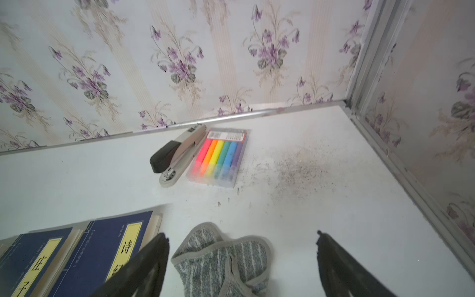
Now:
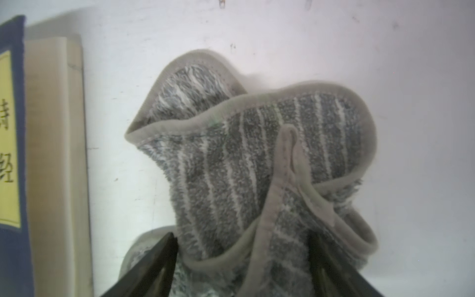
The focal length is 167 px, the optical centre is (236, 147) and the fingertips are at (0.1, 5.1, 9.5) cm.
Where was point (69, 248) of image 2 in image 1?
out of view
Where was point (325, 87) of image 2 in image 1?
[253, 238]
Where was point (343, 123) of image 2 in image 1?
[260, 254]
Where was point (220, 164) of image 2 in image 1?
[207, 273]
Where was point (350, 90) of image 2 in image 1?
[263, 240]
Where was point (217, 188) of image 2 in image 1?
[204, 283]
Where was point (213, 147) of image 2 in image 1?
[205, 264]
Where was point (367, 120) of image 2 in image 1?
[268, 253]
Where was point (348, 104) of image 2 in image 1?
[262, 245]
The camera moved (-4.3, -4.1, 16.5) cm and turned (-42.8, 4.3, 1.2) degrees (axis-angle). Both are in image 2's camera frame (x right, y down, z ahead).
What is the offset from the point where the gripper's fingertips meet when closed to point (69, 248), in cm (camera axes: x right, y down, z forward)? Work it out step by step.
Same point in image 1: out of view, so can't triangulate
Depth ≈ 10.3 cm
Right of the camera ≈ -10.3 cm
Down from the camera ≈ 5.8 cm
Offset = (right, down, depth) - fingertips = (-10.3, 5.8, 10.3) - (0.1, 5.1, 9.5) = (-10.4, 0.7, 0.8) cm
Between the fingers? no
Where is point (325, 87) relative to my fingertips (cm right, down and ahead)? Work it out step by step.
Same point in image 1: (253, 238)
Lens distortion: small
Without the rotation = (253, 238) rotated by (42.8, -4.3, -1.2) degrees = (239, 104)
Disparity in x = 239 - 325 = -86 px
Pixels from centre = 239 - 236 = 3 px
Depth = (focal length · move right - pixels from centre · move ahead) / disparity = (167 · (-4.3) - 3 · 16.5) / (-86) = (-718.1 - 49.5) / (-86) = -767.6 / (-86) = 8.9 cm
Right of the camera ≈ 4.8 cm
Down from the camera ≈ -3.0 cm
Offset = (right, down, depth) - fingertips = (4.8, -3.0, 8.9) - (0.1, 5.1, 9.5) = (4.7, -8.1, -0.6) cm
Between the fingers? no
